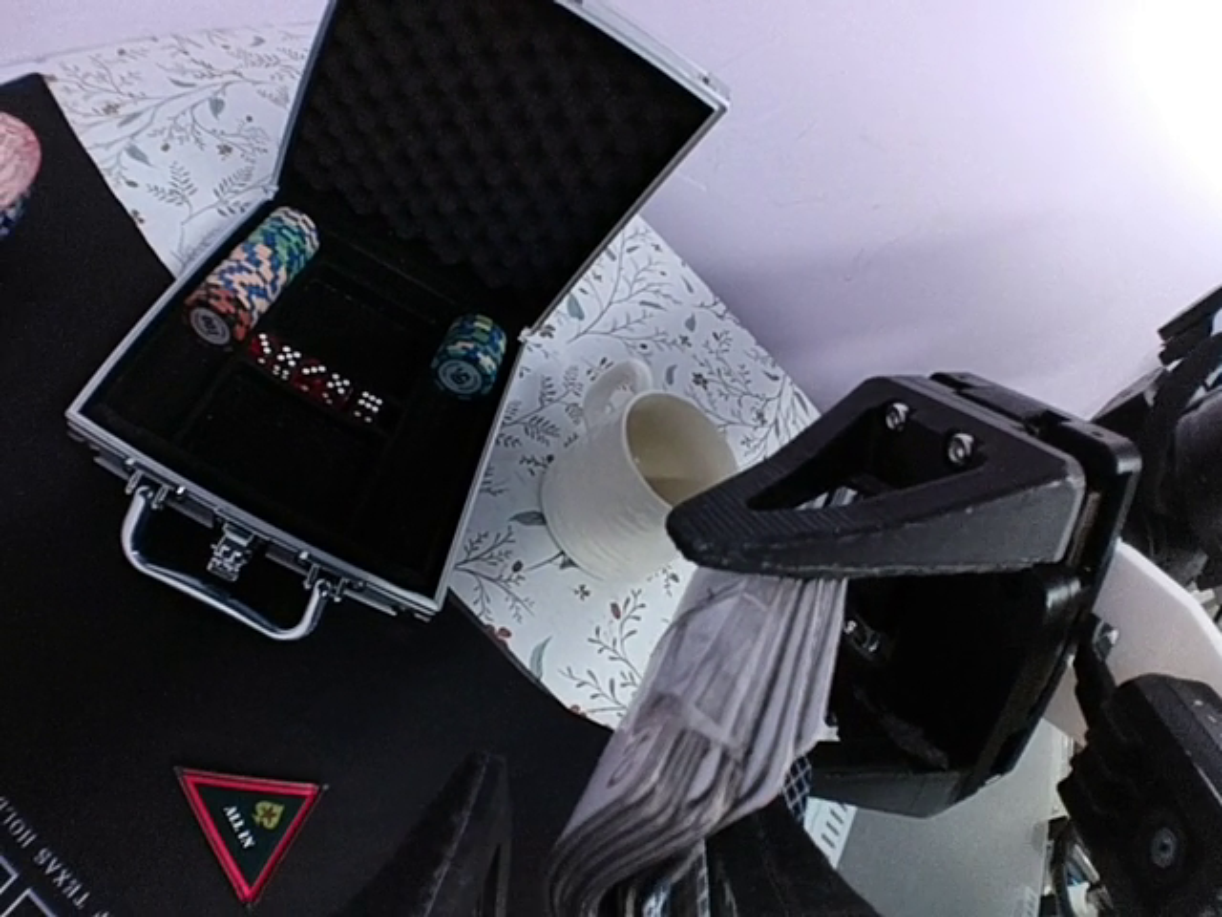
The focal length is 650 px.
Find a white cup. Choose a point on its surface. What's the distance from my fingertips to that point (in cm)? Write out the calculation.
Where the fingertips would meet: pixel (607, 780), depth ≈ 9.4 cm
White cup: pixel (652, 449), depth ≈ 42.0 cm
Ahead = object depth - fingertip depth = 42.0 - 9.4 = 32.6 cm
Right of the fingertips ≈ 3.0 cm
Down from the fingertips ≈ -5.2 cm
Distance = √(ahead² + right² + down²) = √(32.6² + 3.0² + (-5.2)²) = 33.1 cm
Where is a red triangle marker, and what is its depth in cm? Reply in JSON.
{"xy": [252, 816], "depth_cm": 22.0}
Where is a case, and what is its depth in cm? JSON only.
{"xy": [478, 142], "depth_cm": 33.1}
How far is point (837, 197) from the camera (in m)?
0.626
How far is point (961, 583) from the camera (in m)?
0.139
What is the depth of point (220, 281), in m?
0.296
